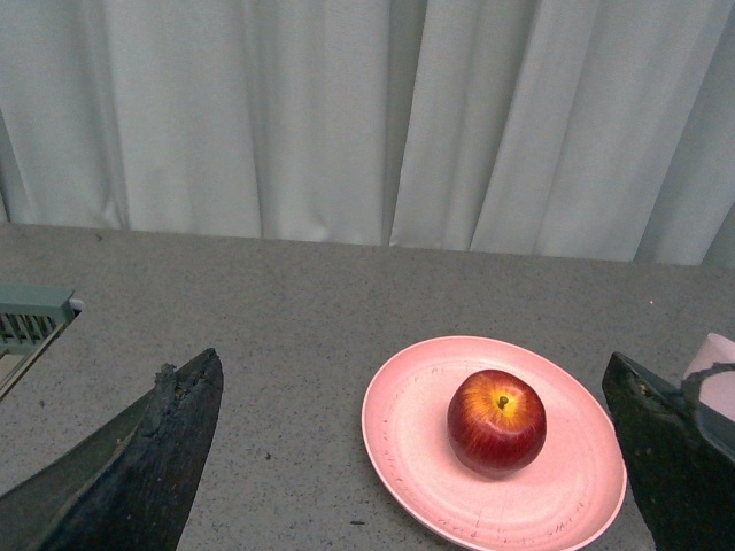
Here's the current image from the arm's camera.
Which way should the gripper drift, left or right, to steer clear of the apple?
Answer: Left.
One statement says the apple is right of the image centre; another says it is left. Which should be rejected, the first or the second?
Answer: The second.
